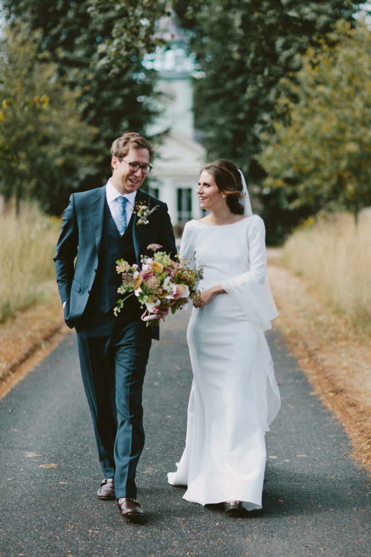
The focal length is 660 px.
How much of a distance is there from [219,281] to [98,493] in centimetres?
166

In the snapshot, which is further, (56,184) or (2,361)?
(56,184)

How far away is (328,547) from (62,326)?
8.36m

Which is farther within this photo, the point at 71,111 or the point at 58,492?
the point at 71,111

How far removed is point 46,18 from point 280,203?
46.8 feet

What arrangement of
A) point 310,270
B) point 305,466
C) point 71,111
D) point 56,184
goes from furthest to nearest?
point 56,184 > point 71,111 > point 310,270 > point 305,466

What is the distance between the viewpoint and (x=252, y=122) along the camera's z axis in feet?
107

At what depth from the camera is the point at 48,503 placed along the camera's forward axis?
432 centimetres

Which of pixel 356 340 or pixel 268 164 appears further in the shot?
pixel 268 164

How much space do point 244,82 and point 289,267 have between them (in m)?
14.5

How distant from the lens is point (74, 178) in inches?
1076

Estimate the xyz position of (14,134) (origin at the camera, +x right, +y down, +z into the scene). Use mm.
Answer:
(-4320, -3652, 16641)

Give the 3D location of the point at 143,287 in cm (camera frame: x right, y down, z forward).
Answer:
(-26, 5, 402)

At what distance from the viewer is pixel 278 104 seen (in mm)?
10430

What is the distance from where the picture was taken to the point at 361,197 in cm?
1809

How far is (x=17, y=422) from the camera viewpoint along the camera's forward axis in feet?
20.3

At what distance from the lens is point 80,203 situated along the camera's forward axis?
4340mm

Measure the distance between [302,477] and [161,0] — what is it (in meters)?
6.79

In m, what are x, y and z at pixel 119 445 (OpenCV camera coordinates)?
(-0.42, 1.05, 4.12)

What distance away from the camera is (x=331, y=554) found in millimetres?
3592

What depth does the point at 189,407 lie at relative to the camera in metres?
4.62

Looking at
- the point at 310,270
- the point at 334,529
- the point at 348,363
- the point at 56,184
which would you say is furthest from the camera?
the point at 56,184

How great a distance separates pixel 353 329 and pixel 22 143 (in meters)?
10.9
